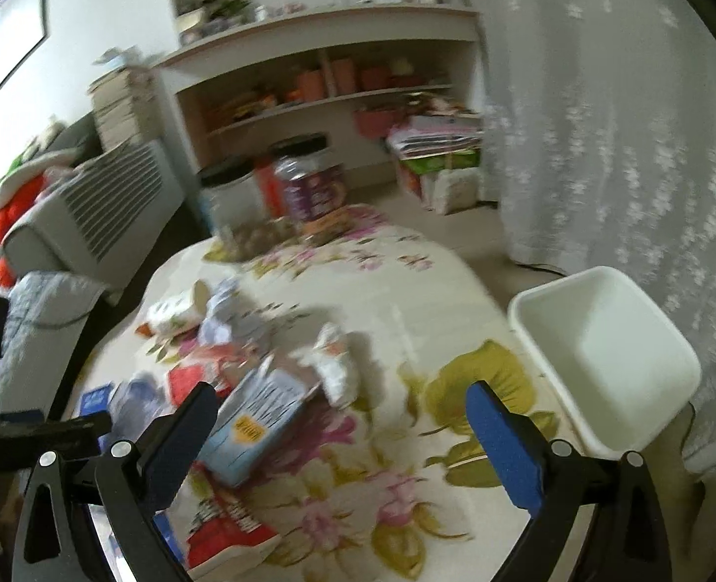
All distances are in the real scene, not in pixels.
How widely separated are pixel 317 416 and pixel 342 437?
0.032m

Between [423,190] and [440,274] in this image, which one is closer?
[440,274]

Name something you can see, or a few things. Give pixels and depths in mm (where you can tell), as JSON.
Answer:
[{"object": "red-white packet", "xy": [230, 532], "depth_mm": 134}, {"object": "lace curtain", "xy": [616, 126]}, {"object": "white wad", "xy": [336, 368], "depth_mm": 252}, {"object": "white bin", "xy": [601, 354], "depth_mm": 367}, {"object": "light blue carton", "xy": [260, 423], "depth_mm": 219}]

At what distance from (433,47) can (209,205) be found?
45.93 inches

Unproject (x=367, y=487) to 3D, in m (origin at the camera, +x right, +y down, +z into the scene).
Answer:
(0.009, 0.146, 0.195)

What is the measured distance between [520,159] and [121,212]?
1.033 m

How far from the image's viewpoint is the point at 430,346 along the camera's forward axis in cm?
29.1

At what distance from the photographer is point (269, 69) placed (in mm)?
926

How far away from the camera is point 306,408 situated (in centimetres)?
25.8

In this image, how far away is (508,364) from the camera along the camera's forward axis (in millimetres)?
255

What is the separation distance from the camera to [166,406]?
271 millimetres

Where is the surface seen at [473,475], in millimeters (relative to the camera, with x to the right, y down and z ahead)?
(88, 137, 186)

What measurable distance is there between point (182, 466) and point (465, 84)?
49.25 inches

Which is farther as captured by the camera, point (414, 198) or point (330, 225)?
point (414, 198)

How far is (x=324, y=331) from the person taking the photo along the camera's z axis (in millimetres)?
291

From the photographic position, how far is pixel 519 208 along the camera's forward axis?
2.145ft

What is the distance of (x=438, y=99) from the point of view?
33.89 inches

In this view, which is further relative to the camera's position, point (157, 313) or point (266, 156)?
point (266, 156)
